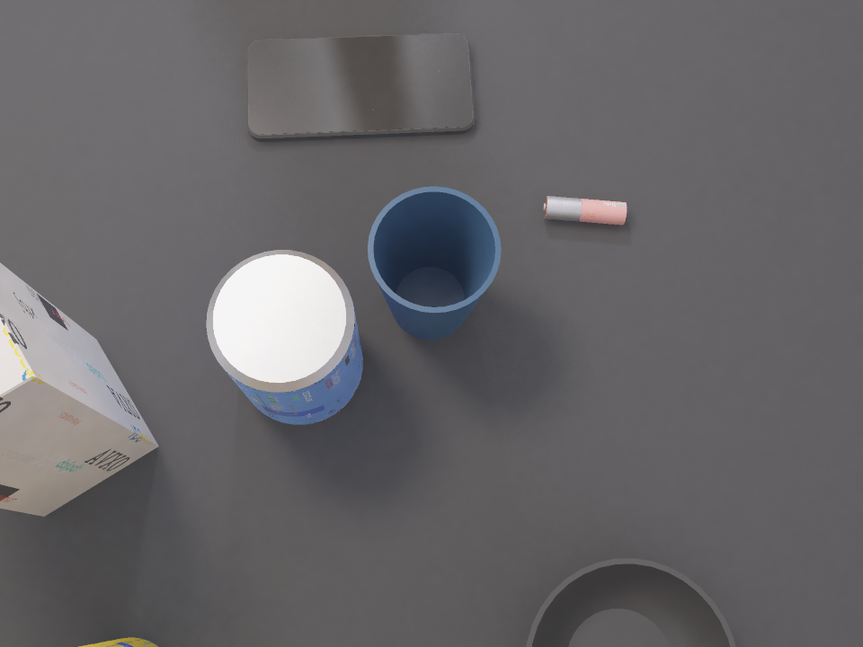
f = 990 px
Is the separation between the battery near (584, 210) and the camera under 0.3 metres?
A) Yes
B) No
B

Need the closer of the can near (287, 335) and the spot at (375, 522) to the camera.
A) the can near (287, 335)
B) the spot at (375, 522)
A

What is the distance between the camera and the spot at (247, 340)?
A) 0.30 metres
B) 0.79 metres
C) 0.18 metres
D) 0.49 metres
D

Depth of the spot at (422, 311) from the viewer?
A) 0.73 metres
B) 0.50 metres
B

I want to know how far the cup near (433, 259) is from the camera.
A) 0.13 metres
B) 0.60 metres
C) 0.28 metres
B

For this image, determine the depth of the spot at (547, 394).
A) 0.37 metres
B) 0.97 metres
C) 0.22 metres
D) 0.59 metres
D

